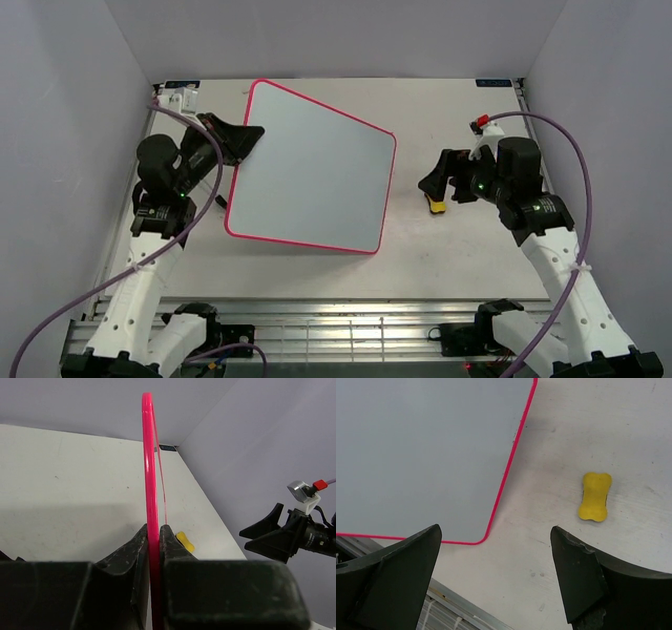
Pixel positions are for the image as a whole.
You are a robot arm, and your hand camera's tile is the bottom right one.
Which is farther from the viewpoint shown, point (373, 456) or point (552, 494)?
point (552, 494)

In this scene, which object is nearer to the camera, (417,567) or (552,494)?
(417,567)

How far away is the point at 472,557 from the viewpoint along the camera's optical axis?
39.0 cm

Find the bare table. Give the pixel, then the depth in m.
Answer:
(556, 430), 0.352 m

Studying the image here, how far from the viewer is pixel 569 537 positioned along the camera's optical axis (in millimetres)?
118

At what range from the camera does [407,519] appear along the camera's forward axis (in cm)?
32.7

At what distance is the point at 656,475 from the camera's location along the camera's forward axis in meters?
0.291

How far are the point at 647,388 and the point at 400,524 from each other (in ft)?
1.423

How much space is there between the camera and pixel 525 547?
35.3 cm

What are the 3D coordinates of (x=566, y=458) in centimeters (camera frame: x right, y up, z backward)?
(10.4, 8.1, -34.1)

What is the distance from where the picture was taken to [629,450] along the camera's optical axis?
306 mm

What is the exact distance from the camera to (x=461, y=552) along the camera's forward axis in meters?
0.401

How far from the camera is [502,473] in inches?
12.63

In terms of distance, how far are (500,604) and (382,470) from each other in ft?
0.935

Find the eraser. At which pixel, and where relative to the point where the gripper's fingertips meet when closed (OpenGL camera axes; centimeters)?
[595, 496], offset (14.1, 3.2, -15.1)

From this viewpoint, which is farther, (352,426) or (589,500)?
(589,500)

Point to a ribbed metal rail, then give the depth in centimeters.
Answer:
(457, 609), 39.7 centimeters

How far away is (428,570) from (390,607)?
0.135 feet

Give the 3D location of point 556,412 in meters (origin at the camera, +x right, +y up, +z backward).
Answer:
(0.091, 0.165, -0.355)

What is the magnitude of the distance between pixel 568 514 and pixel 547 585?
0.121 meters
